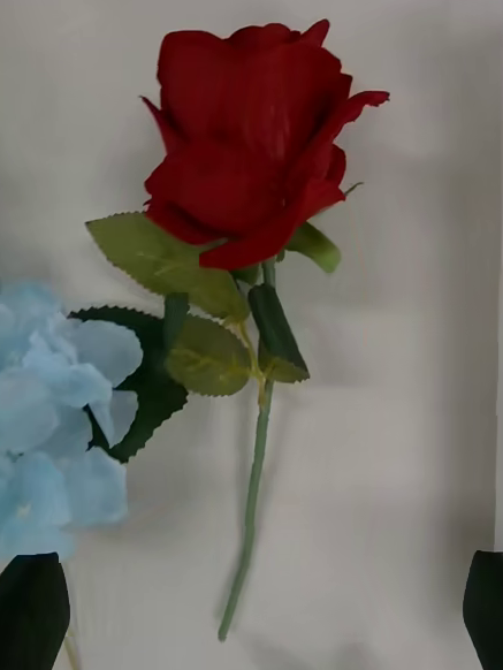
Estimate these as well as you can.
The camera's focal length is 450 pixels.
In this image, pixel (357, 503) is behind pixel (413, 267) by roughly 4 centimeters.
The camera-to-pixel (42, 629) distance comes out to 9 centimeters.
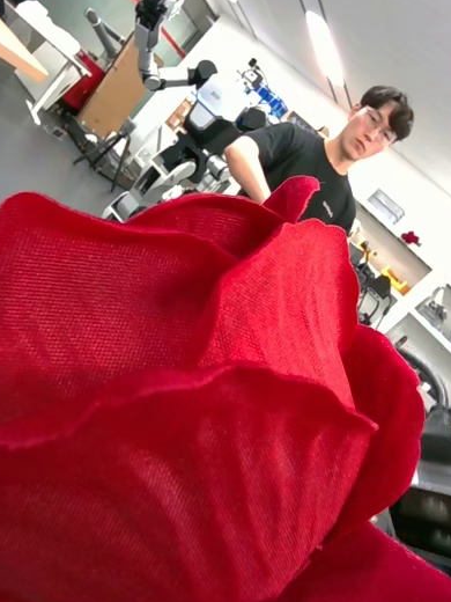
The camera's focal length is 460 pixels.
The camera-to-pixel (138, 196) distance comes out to 223 centimeters.
